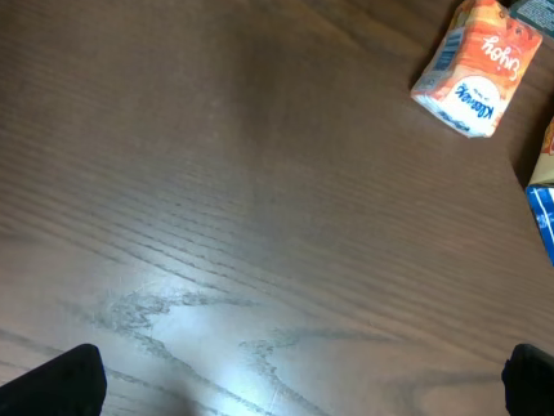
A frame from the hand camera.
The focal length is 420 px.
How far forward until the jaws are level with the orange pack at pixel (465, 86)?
18.6 centimetres

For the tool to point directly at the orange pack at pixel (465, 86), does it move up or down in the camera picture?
Up

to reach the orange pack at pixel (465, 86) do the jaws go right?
Yes

